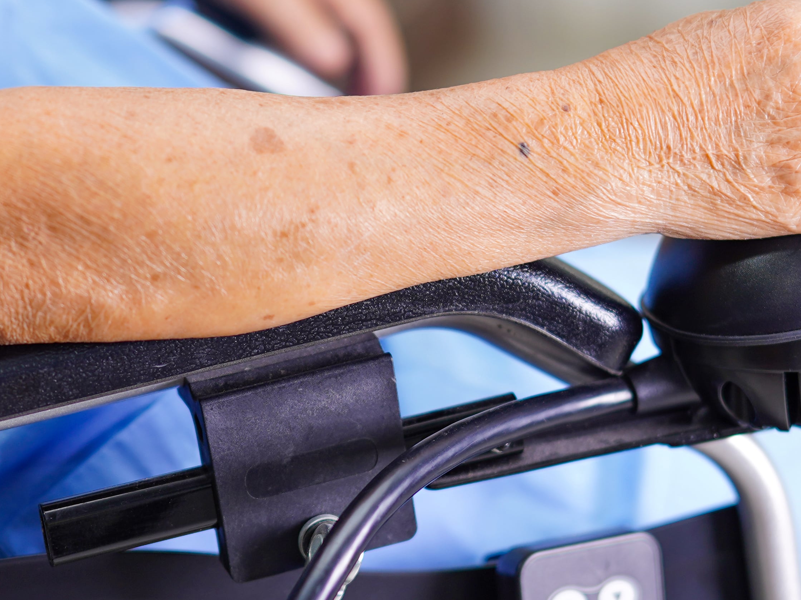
The Euclidean distance from the black plastic clamp at (296,446) to the black padded armrest at (120,371) measures 0.063 meters.
From the lens, the black plastic clamp at (296,446) is about 0.748 meters away.
